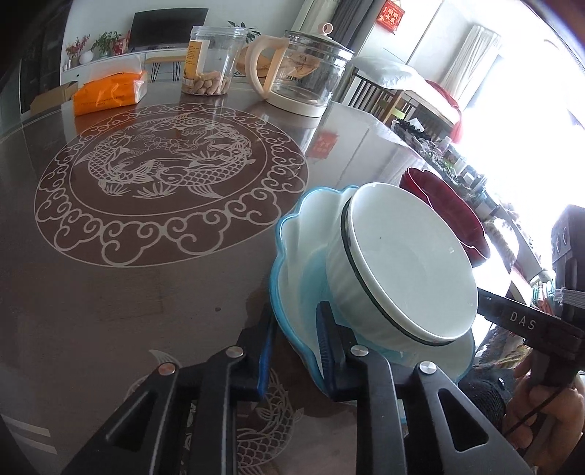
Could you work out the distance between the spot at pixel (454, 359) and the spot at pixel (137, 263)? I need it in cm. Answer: Just about 23.6 centimetres.
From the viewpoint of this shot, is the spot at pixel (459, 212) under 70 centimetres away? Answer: Yes
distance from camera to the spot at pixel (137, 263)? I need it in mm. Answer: The camera is 131 millimetres from the spot at pixel (137, 263).
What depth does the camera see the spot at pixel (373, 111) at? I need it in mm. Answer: Around 1845 millimetres.
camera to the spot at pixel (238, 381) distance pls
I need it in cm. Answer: Depth: 6.6 centimetres.
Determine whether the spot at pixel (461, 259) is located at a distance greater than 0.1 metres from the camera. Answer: Yes
